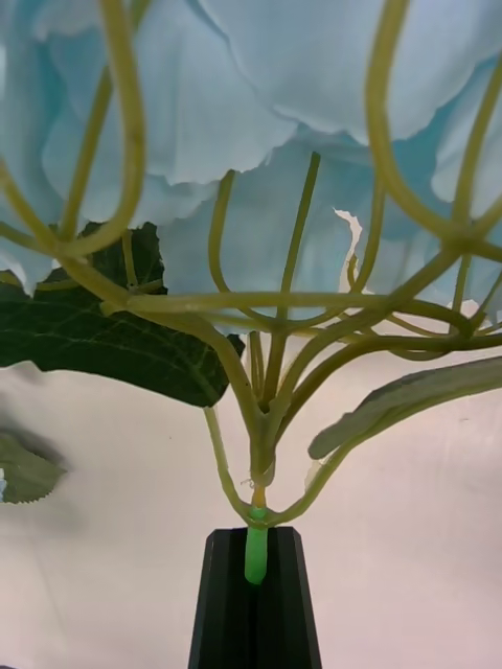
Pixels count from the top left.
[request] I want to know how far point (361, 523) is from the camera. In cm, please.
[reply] 25.4 cm
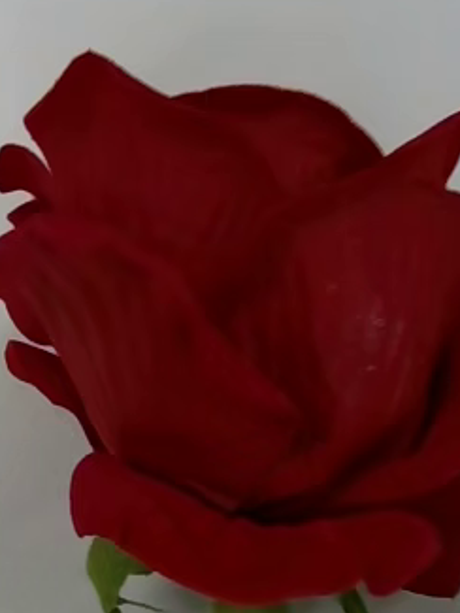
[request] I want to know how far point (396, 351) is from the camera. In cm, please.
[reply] 9.6 cm
